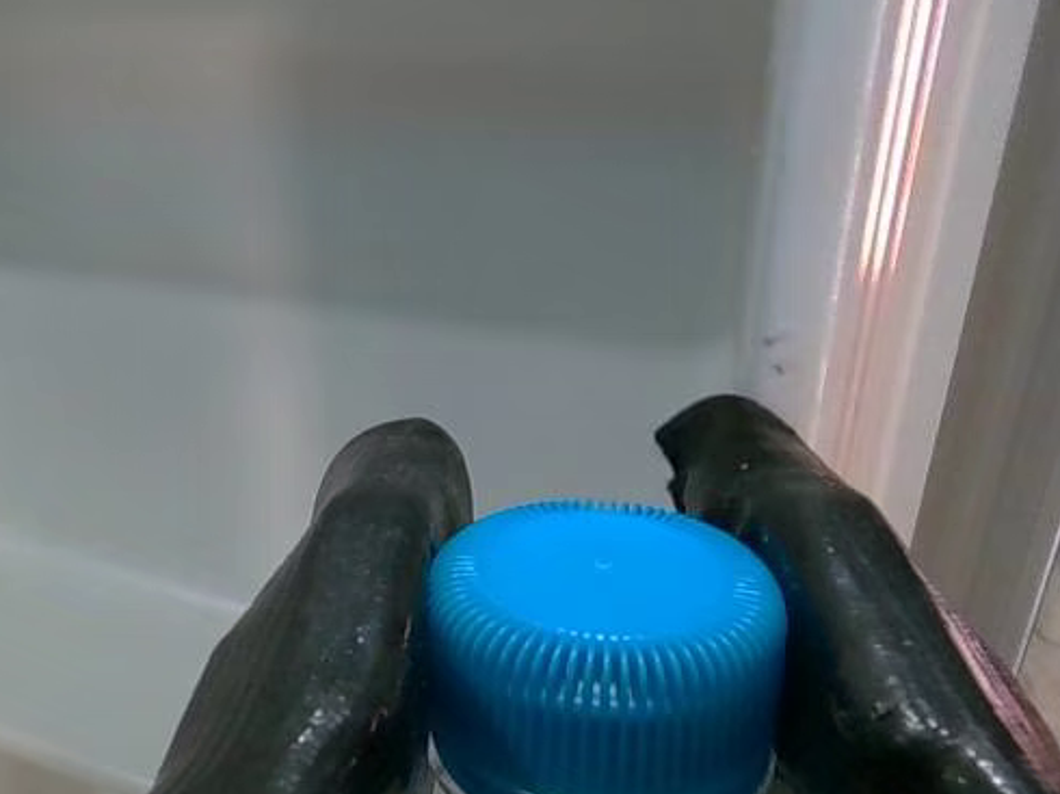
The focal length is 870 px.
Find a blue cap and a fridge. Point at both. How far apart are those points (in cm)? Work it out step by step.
Blue cap: at (606, 637), depth ~ 6.3 cm
Fridge: at (213, 278), depth ~ 23.4 cm
Difference in the image plane ~ 10.2 cm
Depth difference = 23.4 - 6.3 = 17.1 cm
Total distance = sqrt(difference in the image plane**2 + depth difference**2) = sqrt(10.2**2 + 17.1**2) = 19.9 cm
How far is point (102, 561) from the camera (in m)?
0.296
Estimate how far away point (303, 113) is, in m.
0.202
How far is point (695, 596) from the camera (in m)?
0.068
